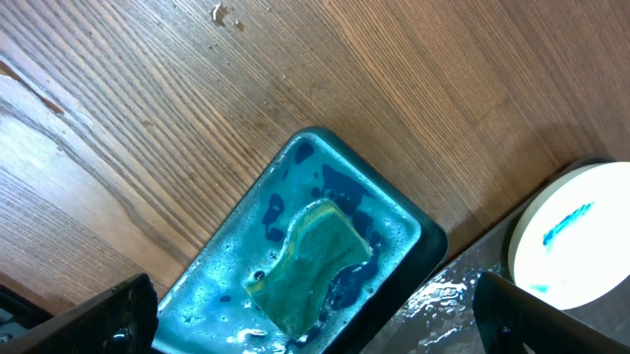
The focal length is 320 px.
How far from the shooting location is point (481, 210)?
0.345 metres

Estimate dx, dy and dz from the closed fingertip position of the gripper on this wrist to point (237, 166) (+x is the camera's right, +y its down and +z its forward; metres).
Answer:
(-0.068, -0.044, 0.188)

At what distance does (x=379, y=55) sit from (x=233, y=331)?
0.299m

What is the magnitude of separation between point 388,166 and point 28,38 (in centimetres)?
30.7

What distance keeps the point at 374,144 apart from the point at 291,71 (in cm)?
10.1

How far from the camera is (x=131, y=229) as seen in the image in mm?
277

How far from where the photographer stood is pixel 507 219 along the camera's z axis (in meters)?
0.353

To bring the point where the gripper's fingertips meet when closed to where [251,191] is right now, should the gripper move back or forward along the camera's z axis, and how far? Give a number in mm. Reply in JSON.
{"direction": "forward", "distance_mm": 194}

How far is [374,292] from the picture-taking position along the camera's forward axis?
1.096 ft

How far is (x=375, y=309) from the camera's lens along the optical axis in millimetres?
334

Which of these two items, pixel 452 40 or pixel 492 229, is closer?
pixel 452 40

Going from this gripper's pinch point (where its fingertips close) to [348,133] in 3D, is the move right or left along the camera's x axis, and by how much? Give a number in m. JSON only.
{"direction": "right", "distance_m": 0.032}

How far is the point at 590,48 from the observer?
0.329m

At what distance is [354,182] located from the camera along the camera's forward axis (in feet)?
1.002

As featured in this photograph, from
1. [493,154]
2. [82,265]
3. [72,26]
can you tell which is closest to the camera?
[72,26]

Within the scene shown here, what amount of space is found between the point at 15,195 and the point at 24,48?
0.114 meters

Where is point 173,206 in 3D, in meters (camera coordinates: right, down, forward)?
(-0.125, 0.024, 0.280)

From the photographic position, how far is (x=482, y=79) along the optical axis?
31.2cm

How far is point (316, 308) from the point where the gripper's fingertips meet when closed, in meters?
0.232

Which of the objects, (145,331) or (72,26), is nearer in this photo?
(145,331)

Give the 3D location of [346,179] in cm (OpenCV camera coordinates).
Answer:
(2.9, 0.1, 30.3)

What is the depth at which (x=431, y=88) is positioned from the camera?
303mm

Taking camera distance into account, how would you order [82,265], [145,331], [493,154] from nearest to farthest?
[145,331] → [82,265] → [493,154]

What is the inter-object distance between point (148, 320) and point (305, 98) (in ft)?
0.736

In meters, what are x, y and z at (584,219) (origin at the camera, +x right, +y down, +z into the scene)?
(0.304, 0.047, 0.358)

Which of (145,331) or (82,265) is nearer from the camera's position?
(145,331)

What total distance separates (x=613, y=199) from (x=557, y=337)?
410 millimetres
